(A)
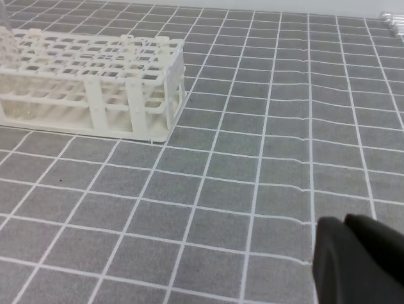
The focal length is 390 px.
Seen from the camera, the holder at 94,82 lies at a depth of 36.1 cm.
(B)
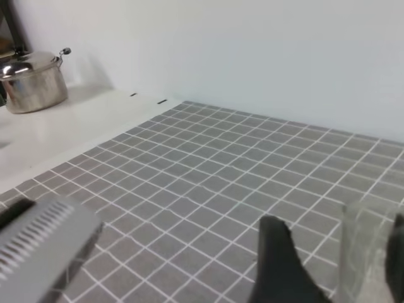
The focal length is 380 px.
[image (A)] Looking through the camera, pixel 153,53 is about 40.9 cm away.
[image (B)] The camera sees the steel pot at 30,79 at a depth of 118.3 cm.
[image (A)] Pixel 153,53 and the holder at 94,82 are 7.9 cm apart.
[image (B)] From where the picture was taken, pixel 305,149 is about 71.5 cm away.
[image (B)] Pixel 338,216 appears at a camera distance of 53.8 cm.
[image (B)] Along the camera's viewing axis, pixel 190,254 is 51.4 cm out.
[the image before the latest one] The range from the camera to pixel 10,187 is 34.1 cm.
